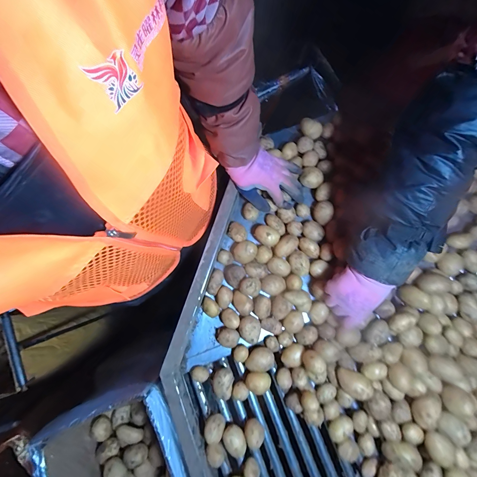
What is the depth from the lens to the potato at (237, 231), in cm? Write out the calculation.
Edge pixels: (237, 222), (237, 242)
True span across the view ≈ 4.5 cm
Span in the image = 242 − 222 = 20 px
Focal length ≈ 260 px
Distance from the camera = focal length × true span / span in the image = 260 × 4.5 / 20 = 58.5 cm
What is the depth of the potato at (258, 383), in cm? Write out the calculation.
Edge pixels: (245, 382), (271, 382)
True span across the view ≈ 5.2 cm
Span in the image = 271 − 245 = 26 px
Distance from the camera = focal length × true span / span in the image = 260 × 5.2 / 26 = 52.0 cm
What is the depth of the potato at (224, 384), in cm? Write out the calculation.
Edge pixels: (225, 367), (220, 399)
True span across the view ≈ 6.3 cm
Span in the image = √((225 − 220)² + (399 − 367)²) = 32 px
Distance from the camera = focal length × true span / span in the image = 260 × 6.3 / 32 = 51.2 cm
